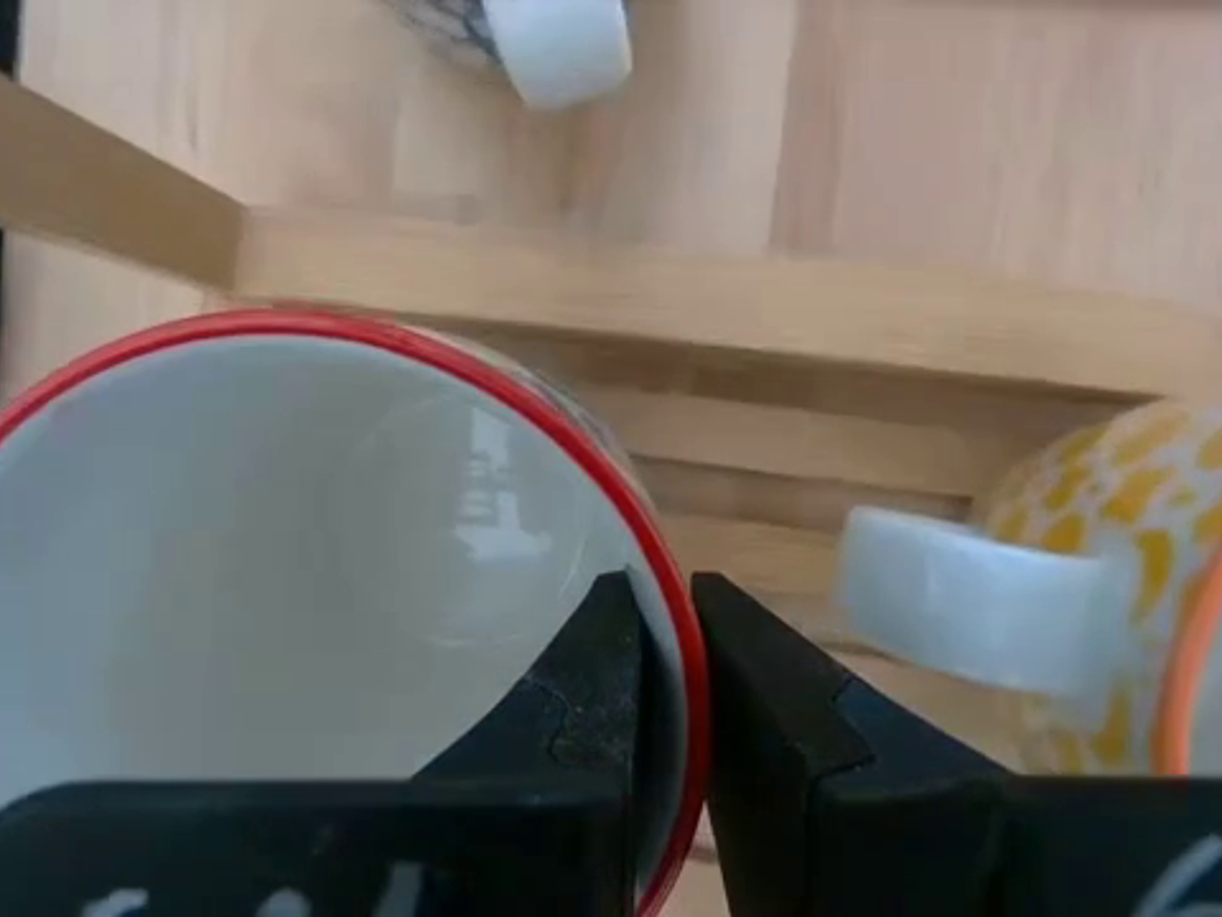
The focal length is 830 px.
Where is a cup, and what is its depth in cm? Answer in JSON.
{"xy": [1167, 584], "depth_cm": 8.5}
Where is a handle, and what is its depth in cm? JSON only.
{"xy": [996, 612], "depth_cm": 9.3}
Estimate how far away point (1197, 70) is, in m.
0.175
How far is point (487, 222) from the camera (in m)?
0.195
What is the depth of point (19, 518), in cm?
9.3
